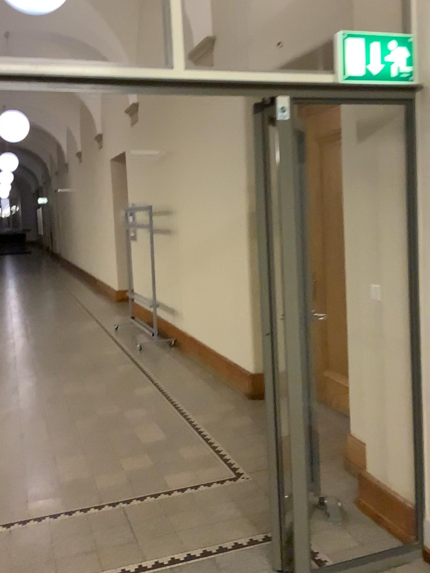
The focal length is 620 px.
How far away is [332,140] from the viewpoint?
3.73 meters

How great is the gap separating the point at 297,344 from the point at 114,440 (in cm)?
237

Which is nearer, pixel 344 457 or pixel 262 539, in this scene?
pixel 344 457

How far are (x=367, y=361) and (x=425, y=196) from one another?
37.9 inches

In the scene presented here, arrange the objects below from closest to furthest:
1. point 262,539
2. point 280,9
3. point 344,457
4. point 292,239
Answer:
point 292,239, point 344,457, point 262,539, point 280,9

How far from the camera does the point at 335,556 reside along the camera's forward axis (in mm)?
2883

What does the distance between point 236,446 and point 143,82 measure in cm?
278

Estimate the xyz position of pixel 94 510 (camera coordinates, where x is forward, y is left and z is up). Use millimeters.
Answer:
(3532, 671, -1244)

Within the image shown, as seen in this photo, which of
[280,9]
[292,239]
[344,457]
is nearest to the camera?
[292,239]

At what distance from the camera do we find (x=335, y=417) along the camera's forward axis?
2793mm

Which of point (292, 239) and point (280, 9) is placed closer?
point (292, 239)

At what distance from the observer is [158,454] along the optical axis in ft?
13.9

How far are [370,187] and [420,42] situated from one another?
2.39 ft

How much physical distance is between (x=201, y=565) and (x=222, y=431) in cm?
166

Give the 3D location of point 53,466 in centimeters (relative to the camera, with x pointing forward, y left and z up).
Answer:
(416, 106, -118)

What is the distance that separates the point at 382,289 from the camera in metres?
3.01

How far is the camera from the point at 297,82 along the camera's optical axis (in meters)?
2.45

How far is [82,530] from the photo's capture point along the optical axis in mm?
3325

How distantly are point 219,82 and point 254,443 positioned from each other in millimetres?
2740

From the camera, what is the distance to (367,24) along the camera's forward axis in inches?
114

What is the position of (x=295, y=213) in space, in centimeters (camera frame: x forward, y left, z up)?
(254, -33, 30)

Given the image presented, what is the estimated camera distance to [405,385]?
2.91 m
